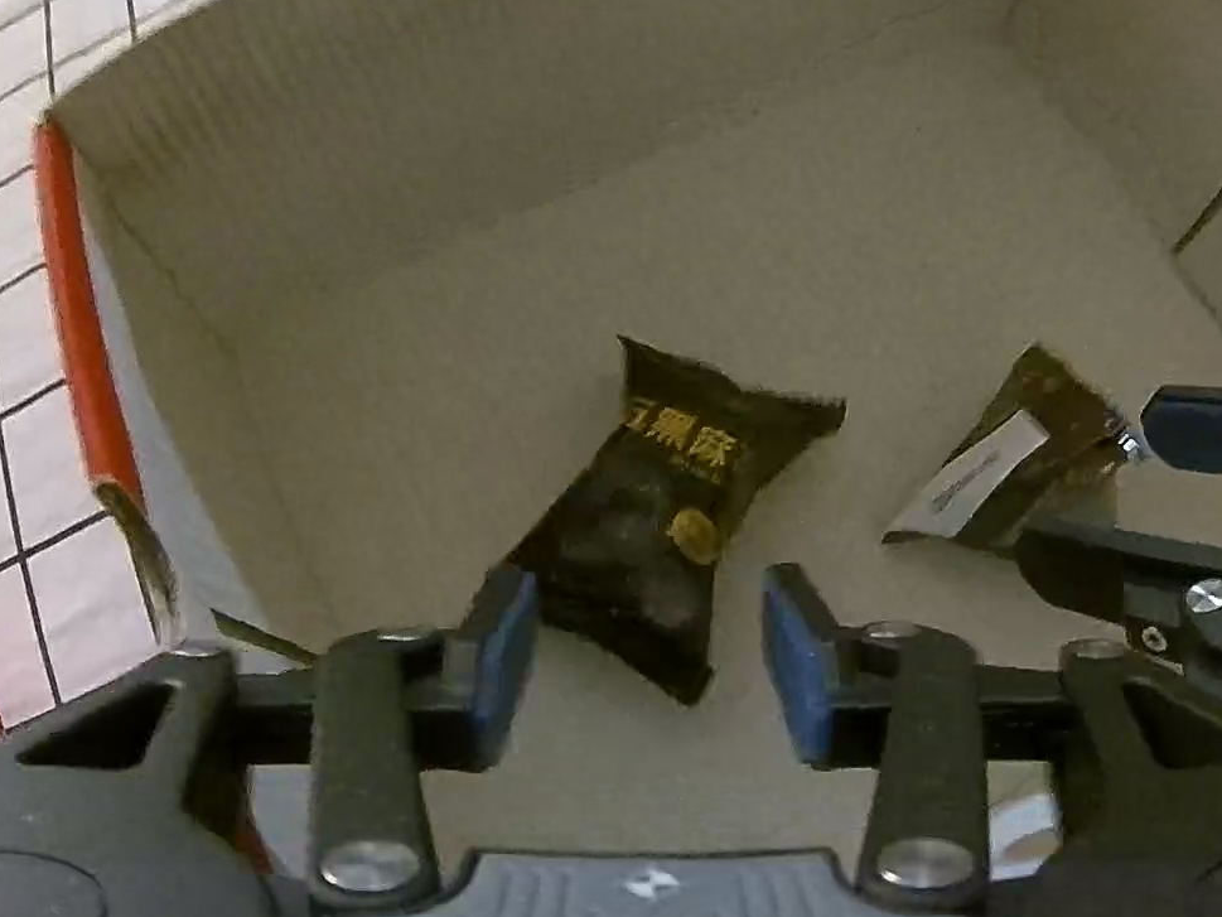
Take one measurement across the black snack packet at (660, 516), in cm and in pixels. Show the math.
Real span ≈ 6.8 cm
Opposite edges: (596, 644), (731, 378)
Span in the image = √((731 − 596)² + (644 − 378)²) = 298 px
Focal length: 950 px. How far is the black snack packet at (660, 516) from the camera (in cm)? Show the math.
Distance = focal length × real span ÷ span in the image = 950 × 6.8 ÷ 298 = 21.7 cm
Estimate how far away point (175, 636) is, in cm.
12.2
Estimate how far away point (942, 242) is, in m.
0.261
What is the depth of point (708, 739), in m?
0.205
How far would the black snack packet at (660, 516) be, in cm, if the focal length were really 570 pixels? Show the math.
Distance = focal length × real span ÷ span in the image = 570 × 6.8 ÷ 298 = 13.0 cm
